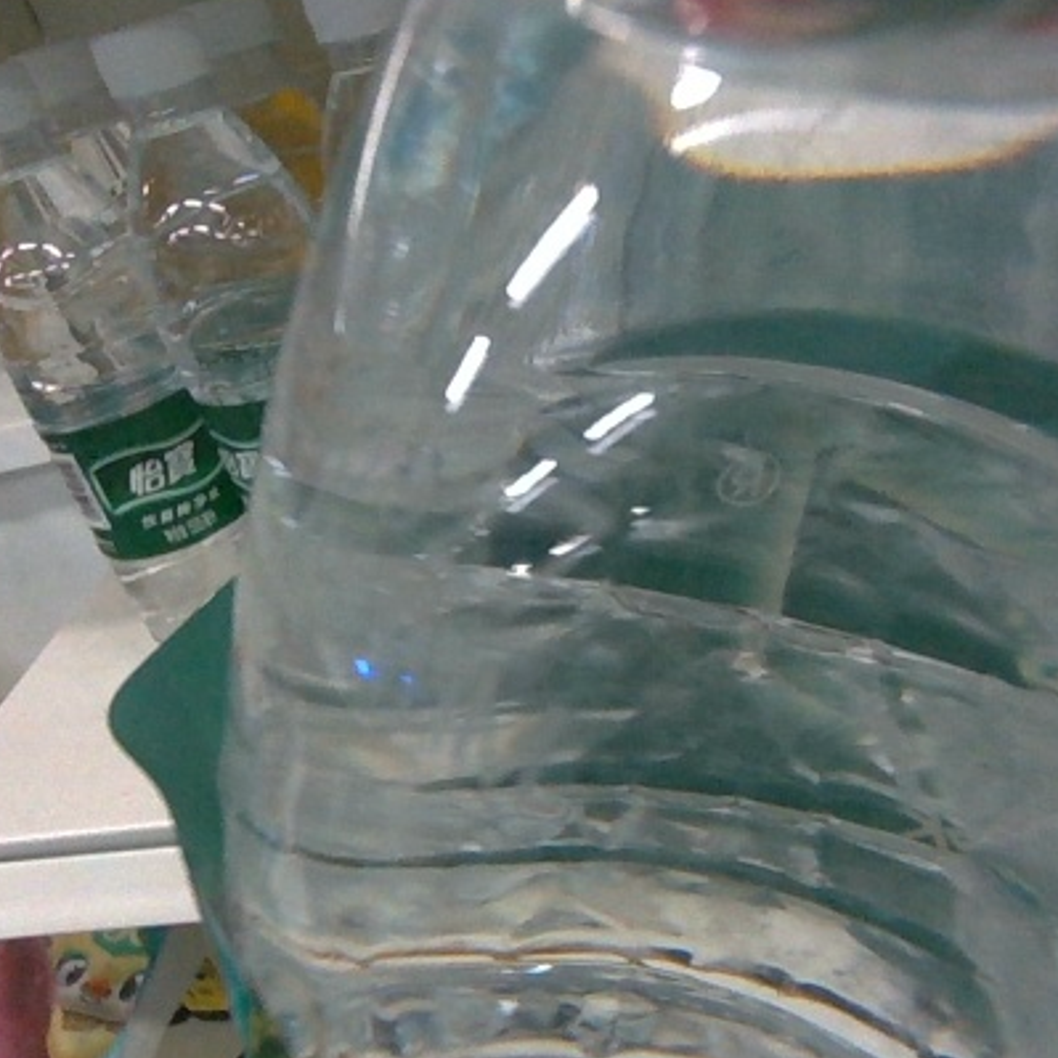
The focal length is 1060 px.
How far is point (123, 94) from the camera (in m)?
0.314
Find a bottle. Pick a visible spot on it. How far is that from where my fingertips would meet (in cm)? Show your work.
Where the fingertips would meet: at (672, 822), depth ≈ 10.1 cm
Bottle: at (67, 295), depth ≈ 34.7 cm
Forward = object depth - fingertip depth = 34.7 - 10.1 = 24.6 cm
Right of the fingertips ≈ -17.8 cm
Down from the fingertips ≈ -11.8 cm
Distance = √(forward² + right² + down²) = √(24.6² + (-17.8)² + (-11.8)²) = 32.6 cm
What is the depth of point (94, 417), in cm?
36.2
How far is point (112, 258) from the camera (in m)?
0.348
